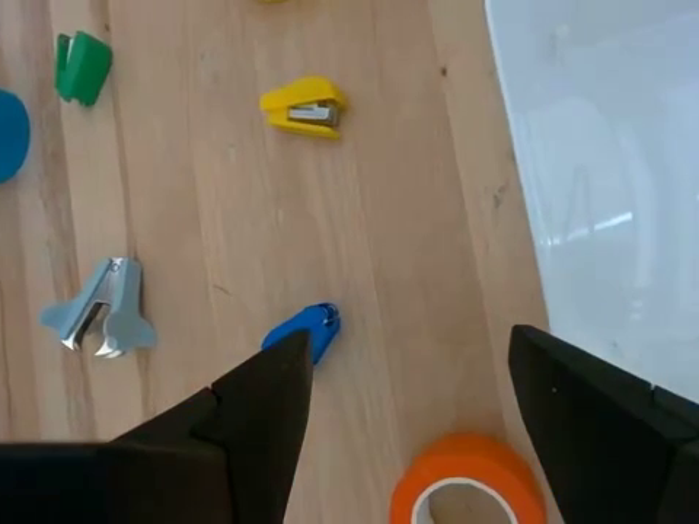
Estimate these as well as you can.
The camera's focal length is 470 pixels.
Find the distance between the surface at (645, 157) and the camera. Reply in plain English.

About 179 mm.

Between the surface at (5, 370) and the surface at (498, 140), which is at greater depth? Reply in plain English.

Probably the surface at (5, 370).

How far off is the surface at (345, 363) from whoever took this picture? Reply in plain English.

The surface at (345, 363) sits about 224 mm away.

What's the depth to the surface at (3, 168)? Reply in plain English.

Close to 308 mm.

